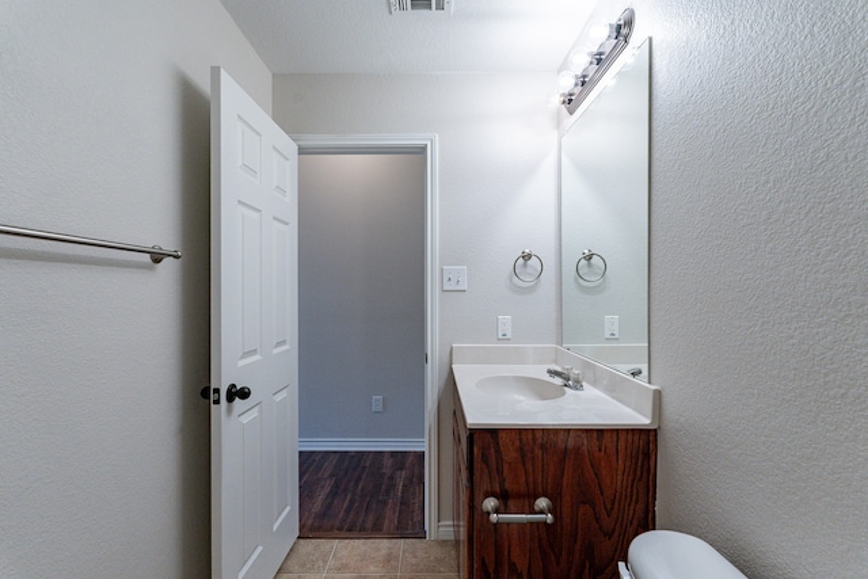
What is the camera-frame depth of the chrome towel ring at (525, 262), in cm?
197.4
